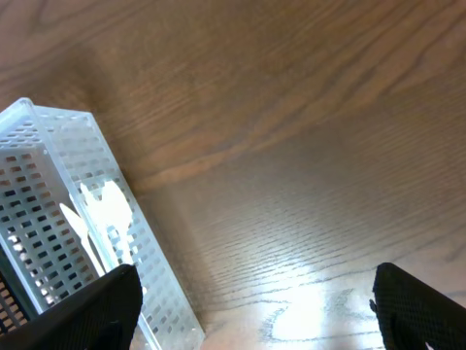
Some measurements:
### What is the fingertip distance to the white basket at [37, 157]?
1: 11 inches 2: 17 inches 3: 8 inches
2: 17 inches

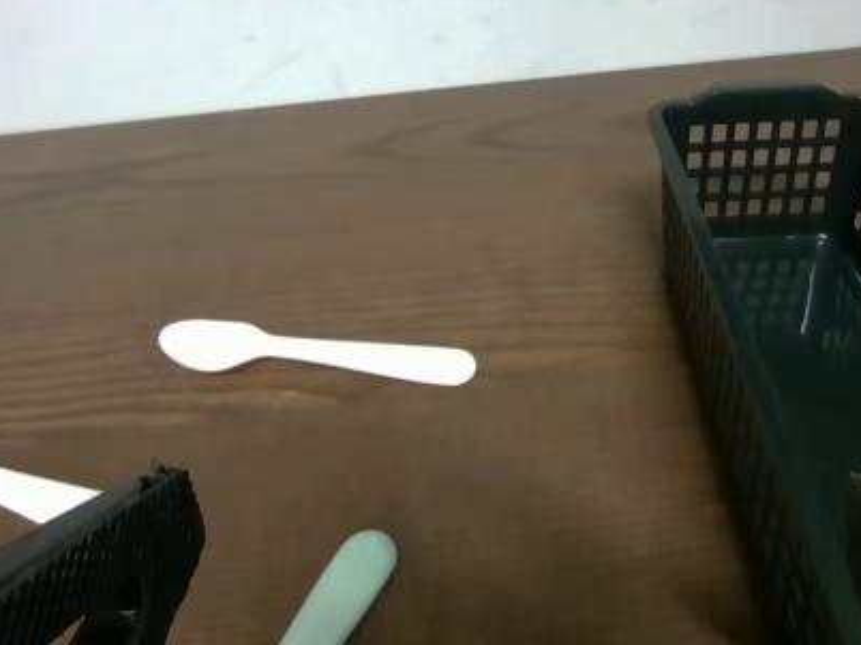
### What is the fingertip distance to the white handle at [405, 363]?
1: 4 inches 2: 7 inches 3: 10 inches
3: 10 inches

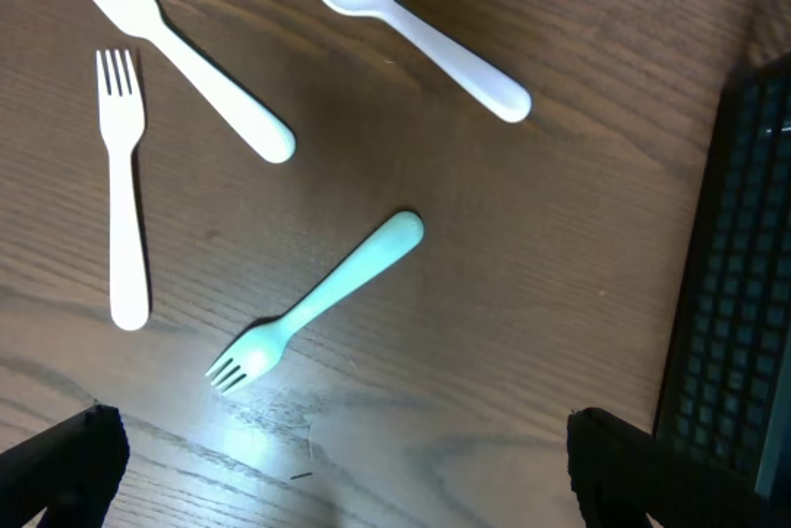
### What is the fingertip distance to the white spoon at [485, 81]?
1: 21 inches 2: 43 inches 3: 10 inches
3: 10 inches

